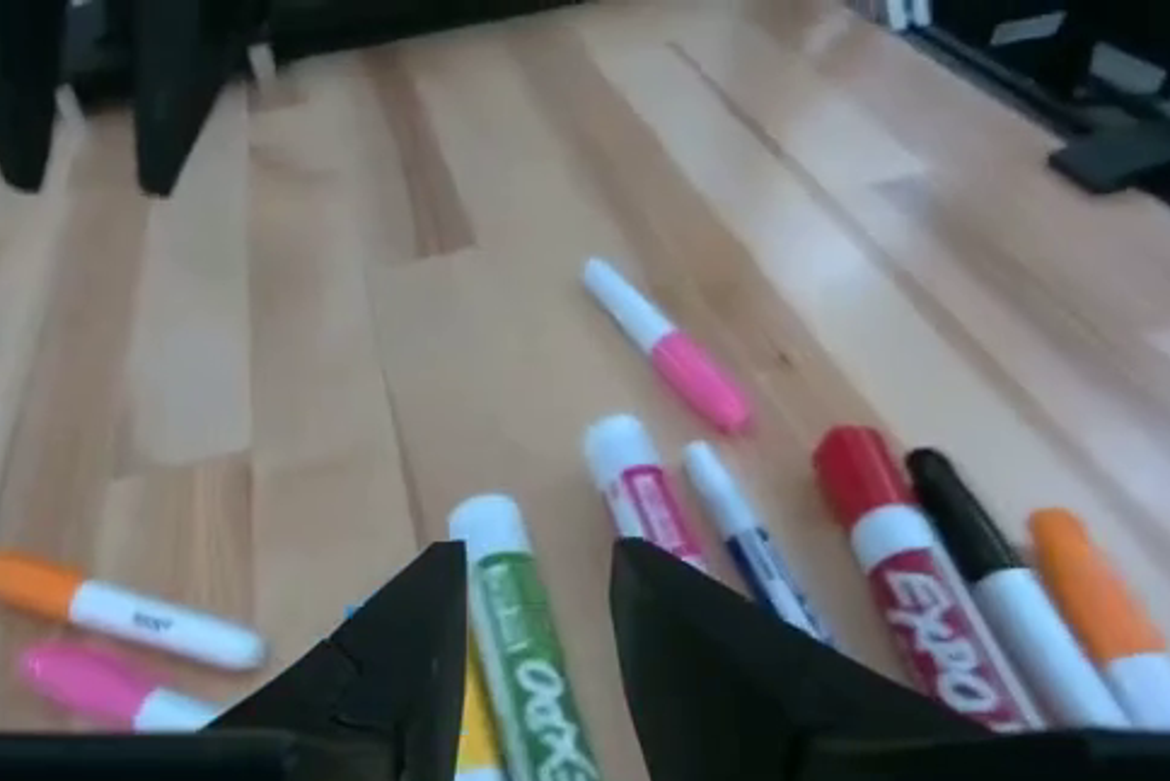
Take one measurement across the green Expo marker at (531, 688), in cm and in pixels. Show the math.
True size ≈ 1.6 cm
Endpoints: (491, 701), (567, 678)
Size in the image = √((567 − 491)² + (701 − 678)²) = 79 px
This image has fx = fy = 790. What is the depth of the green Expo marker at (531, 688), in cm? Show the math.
Depth = focal length × true size ÷ size in the image = 790 × 1.6 ÷ 79 = 16.0 cm
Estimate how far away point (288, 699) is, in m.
0.06
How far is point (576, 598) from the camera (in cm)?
19.0
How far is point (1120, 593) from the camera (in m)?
0.16
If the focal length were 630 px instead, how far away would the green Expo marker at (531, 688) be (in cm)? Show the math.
Depth = focal length × true size ÷ size in the image = 630 × 1.6 ÷ 79 = 12.8 cm
